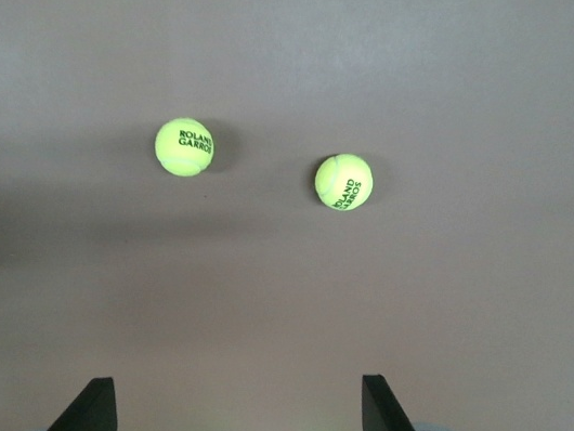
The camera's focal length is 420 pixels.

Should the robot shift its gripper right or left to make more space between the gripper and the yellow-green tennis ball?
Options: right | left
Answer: right
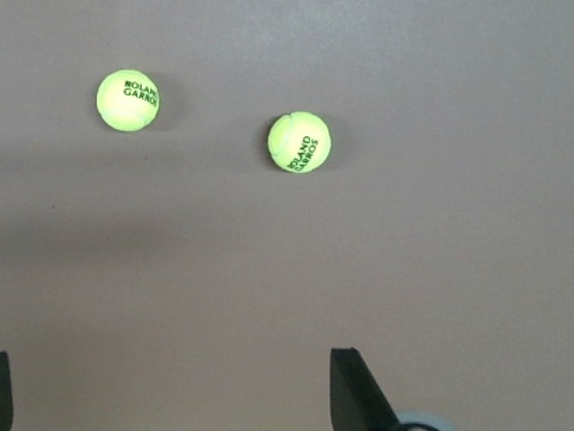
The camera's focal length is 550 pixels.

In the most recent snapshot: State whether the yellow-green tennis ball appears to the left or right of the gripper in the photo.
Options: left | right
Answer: left
